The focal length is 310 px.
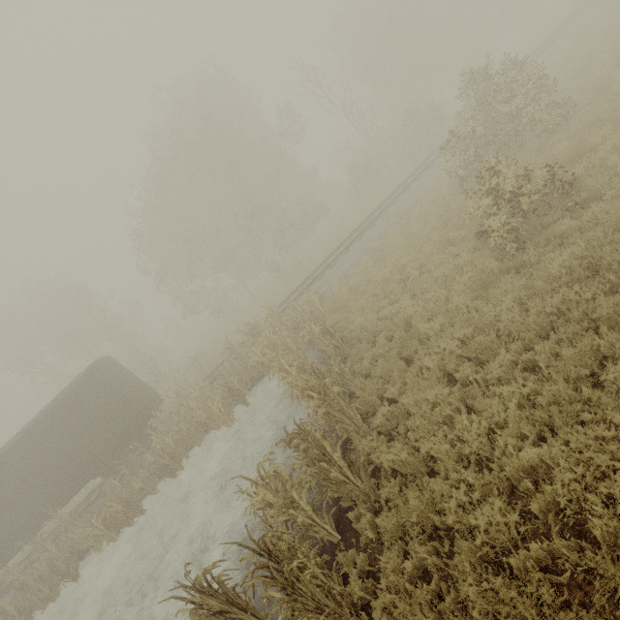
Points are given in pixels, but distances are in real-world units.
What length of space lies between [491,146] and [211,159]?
18.2m

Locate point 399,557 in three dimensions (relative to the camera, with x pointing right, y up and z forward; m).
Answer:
(1.30, -3.58, 4.48)

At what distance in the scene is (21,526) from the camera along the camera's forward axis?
566 inches

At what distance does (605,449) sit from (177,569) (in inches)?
407

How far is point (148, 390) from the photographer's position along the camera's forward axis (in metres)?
17.8

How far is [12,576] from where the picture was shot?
13.9 metres

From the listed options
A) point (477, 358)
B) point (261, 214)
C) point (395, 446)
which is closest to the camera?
point (395, 446)

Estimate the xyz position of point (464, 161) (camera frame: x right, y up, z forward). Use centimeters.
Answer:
(611, 588, 1227)

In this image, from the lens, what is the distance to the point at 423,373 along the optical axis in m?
6.74

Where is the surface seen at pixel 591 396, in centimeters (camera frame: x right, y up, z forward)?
(376, -116, 414)

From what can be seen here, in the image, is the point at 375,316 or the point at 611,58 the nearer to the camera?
the point at 375,316

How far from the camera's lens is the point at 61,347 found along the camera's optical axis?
902 inches

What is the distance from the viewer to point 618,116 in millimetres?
8375

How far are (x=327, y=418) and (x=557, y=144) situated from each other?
10484 mm

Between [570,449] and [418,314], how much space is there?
4.62 m

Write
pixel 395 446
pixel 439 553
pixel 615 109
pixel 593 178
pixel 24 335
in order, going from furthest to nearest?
pixel 24 335 → pixel 615 109 → pixel 593 178 → pixel 395 446 → pixel 439 553

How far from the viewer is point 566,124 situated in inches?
420

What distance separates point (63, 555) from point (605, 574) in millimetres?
19316

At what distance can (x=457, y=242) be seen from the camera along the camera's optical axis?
947 centimetres

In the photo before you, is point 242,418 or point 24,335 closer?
point 242,418

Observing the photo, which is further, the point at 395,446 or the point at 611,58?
the point at 611,58
